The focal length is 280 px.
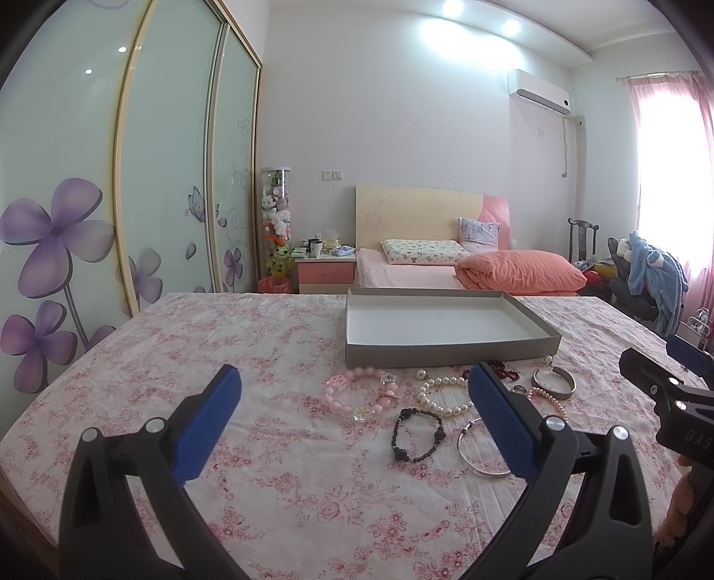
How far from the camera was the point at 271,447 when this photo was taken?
0.690ft

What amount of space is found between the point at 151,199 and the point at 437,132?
2.317m

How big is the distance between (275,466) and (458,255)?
1.997 meters

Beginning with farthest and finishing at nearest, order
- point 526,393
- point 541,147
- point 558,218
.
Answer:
1. point 558,218
2. point 541,147
3. point 526,393

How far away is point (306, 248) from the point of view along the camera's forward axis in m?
2.275

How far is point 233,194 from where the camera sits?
1768 mm

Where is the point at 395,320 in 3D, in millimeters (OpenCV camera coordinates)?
(68, 49, 465)

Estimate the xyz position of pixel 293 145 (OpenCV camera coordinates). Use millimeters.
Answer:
(-549, -1281, 2122)

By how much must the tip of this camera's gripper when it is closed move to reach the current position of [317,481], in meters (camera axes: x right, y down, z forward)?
(-0.030, 0.118, 0.050)

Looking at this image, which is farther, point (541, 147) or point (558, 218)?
point (558, 218)

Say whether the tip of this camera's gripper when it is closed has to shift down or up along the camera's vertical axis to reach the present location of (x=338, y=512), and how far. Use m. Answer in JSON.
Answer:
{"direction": "down", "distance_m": 0.128}

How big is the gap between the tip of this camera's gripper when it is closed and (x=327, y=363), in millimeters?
225

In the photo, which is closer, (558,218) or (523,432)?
(523,432)

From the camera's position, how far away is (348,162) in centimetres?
220.5

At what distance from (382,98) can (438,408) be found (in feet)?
8.397

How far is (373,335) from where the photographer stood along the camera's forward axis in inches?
16.18

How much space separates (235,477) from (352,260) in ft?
6.469

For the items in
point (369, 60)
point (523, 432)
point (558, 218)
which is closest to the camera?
point (523, 432)

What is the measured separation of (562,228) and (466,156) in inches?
59.59

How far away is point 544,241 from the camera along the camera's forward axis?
2.527m

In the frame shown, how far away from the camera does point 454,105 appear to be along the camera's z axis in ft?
6.717

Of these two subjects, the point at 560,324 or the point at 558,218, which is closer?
the point at 560,324

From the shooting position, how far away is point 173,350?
337 millimetres

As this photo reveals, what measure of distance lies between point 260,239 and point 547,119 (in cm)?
337.2

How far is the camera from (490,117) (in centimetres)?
208.2

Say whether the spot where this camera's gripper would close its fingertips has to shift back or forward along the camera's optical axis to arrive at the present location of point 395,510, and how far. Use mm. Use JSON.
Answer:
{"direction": "forward", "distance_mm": 24}

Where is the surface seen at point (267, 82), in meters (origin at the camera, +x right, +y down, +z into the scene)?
(-0.817, -1.915, 1.881)
